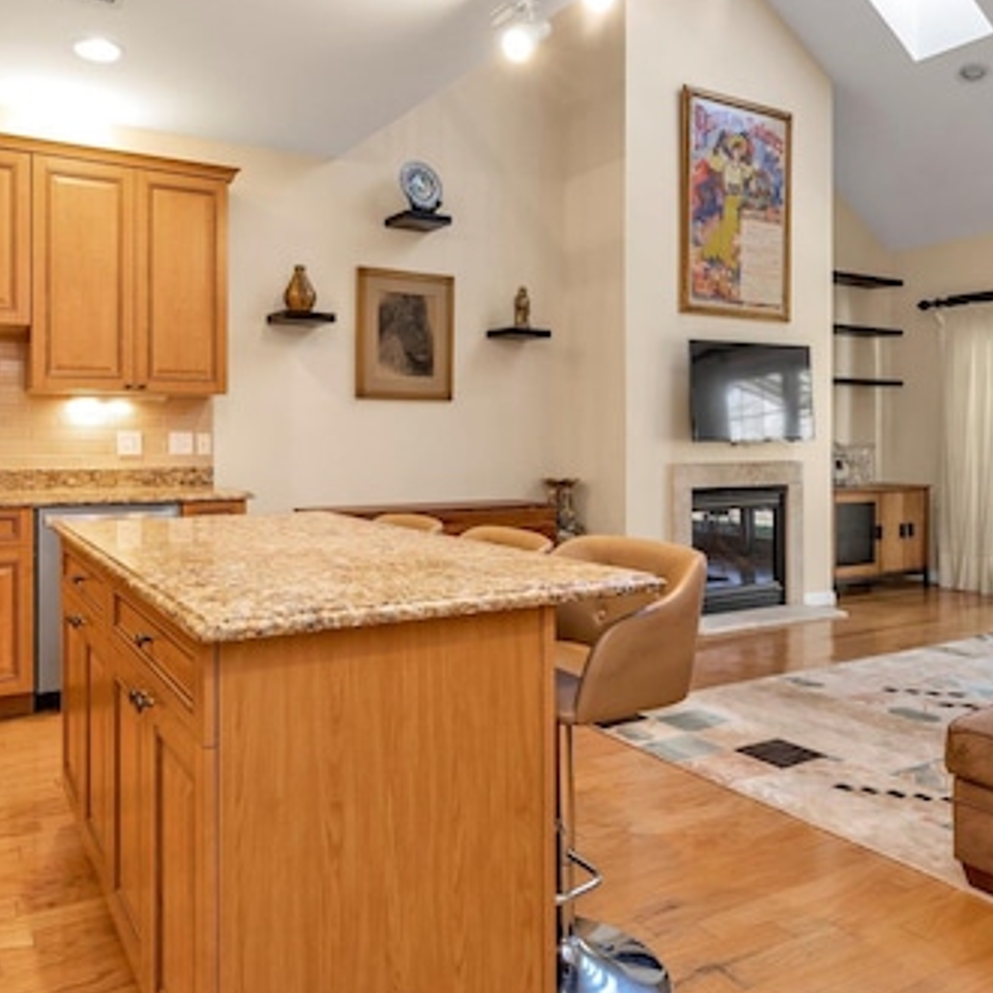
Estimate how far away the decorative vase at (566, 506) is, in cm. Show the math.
Opposite edges: (559, 477), (572, 538)
Actual size ≈ 39.0 cm
Size in the image = √((572 - 559)² + (538 - 477)²) = 62 px
Focal length ≈ 900 px
Depth = focal length × actual size / size in the image = 900 × 39.0 / 62 = 566.1 cm
